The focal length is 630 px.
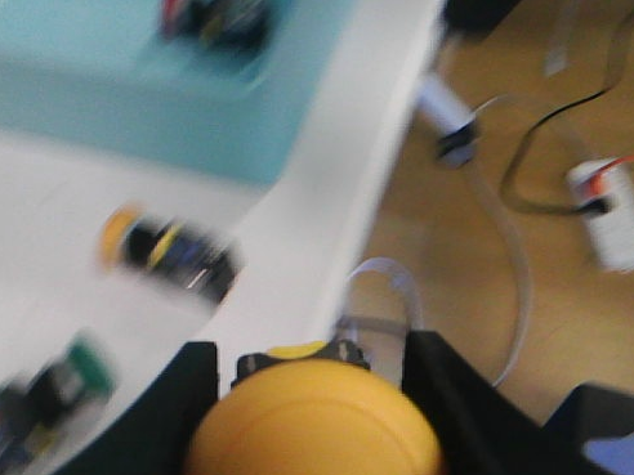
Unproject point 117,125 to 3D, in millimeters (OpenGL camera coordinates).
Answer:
(-123, 69, -392)

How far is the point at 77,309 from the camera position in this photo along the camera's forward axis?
1.272 ft

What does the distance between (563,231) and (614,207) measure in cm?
9.9

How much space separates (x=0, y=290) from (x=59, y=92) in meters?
0.130

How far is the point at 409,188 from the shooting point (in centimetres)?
132.2

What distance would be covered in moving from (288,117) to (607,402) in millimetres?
676

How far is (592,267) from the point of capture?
118.2 centimetres

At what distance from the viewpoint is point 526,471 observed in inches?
2.86

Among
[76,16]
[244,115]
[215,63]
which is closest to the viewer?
[244,115]

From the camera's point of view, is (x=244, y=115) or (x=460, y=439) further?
(x=244, y=115)

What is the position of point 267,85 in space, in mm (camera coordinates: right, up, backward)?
(-25, 78, -323)

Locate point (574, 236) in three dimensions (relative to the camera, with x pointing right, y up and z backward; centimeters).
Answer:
(49.6, 0.3, -122.0)

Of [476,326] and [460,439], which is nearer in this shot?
[460,439]

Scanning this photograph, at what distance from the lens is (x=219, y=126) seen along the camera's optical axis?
0.353 metres

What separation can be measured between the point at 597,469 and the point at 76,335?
1.157 ft

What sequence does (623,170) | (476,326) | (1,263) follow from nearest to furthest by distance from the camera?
(1,263)
(476,326)
(623,170)

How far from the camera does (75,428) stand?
351mm

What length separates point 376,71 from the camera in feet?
1.488

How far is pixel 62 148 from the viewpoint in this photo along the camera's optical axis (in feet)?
1.484

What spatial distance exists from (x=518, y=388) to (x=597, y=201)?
381 millimetres

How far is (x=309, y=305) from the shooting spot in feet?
1.215

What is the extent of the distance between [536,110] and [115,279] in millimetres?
1204

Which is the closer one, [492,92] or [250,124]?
[250,124]
